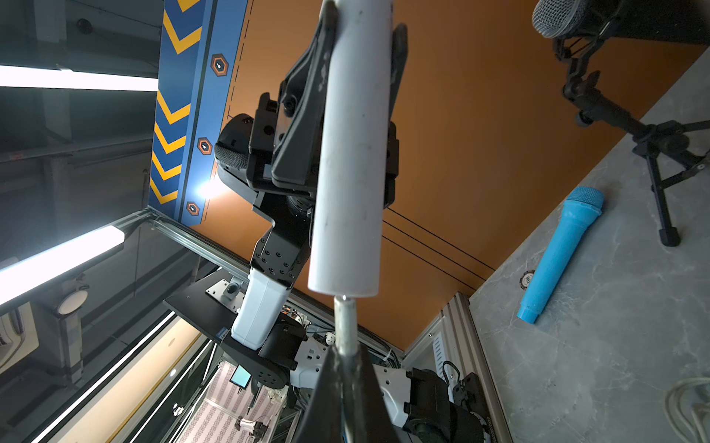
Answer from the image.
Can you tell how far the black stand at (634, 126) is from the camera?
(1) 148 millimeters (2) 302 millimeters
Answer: 2
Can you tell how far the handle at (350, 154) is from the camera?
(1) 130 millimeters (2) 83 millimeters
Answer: 2
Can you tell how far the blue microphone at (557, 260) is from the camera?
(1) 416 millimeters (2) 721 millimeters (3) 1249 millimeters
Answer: 1
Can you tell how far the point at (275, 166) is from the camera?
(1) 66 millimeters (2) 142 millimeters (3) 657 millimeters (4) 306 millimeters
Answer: 2
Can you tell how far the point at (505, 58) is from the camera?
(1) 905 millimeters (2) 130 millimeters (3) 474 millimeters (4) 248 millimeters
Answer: 3
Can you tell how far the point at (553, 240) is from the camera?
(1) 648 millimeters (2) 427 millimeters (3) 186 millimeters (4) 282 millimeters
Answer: 2
